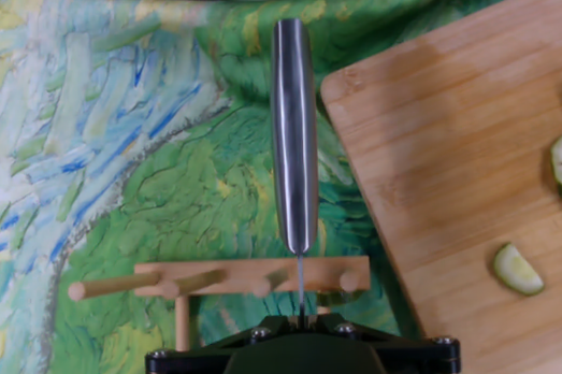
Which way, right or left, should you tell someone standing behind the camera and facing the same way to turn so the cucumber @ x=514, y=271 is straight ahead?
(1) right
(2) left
(1)
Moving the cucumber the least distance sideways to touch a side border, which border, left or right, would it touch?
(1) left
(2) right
(2)
